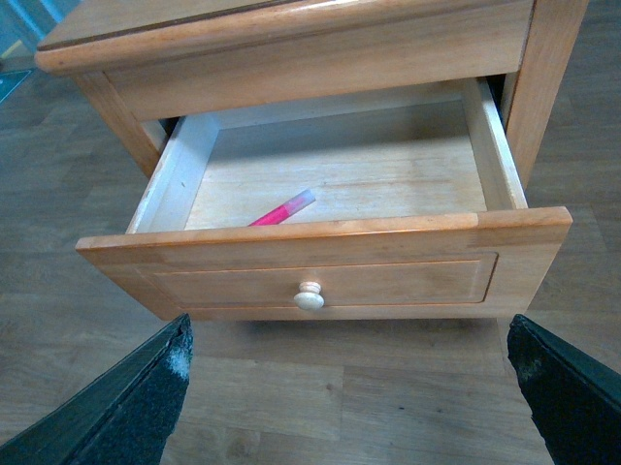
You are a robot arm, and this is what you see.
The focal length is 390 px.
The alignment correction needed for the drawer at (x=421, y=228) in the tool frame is 3 inches to the right and 2 inches down.
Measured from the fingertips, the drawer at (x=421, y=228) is 7 inches away.
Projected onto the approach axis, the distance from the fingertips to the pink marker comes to 13 inches.
